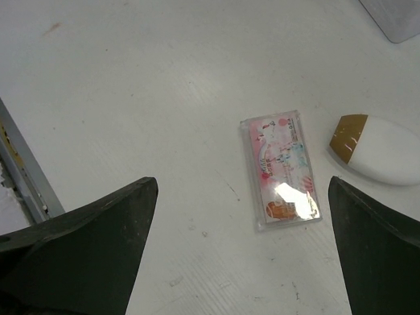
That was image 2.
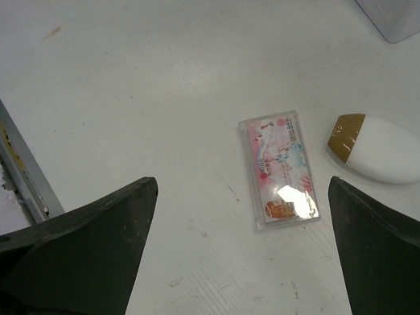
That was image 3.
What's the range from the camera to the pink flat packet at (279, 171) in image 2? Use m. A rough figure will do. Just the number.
0.31
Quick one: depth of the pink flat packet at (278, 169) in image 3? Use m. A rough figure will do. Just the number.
0.32
